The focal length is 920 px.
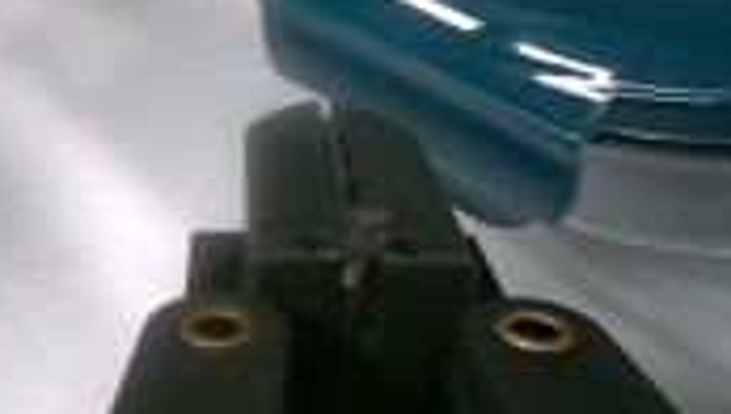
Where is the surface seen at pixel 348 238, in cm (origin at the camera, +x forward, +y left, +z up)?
(8.2, 0.2, -0.3)

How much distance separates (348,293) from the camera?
79 mm

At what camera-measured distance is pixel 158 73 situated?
233 mm

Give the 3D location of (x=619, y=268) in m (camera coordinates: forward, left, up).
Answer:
(0.182, -0.046, -0.011)

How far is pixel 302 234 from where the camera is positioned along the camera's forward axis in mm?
81

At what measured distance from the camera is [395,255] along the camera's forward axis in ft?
0.258

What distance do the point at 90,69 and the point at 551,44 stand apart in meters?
0.151

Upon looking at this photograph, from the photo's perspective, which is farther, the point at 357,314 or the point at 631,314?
the point at 631,314

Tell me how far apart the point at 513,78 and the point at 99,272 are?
11.7cm

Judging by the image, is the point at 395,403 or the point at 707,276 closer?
the point at 395,403

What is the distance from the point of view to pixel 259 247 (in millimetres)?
79

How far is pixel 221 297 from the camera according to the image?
0.076 m

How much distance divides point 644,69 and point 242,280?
0.063 metres

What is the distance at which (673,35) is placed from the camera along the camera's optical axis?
123mm

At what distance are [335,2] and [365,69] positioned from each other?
10mm

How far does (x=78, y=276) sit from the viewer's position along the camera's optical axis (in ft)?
0.674

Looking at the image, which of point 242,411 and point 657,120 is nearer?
point 242,411

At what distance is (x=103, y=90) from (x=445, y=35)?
140 mm

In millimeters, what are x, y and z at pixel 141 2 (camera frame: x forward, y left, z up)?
(249, 63, 57)

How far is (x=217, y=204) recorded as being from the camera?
208 mm

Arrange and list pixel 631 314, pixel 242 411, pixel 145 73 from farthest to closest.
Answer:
pixel 145 73 → pixel 631 314 → pixel 242 411

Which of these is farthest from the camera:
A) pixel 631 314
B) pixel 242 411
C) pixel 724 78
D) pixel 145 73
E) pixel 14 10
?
pixel 14 10

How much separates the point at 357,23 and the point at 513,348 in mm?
59
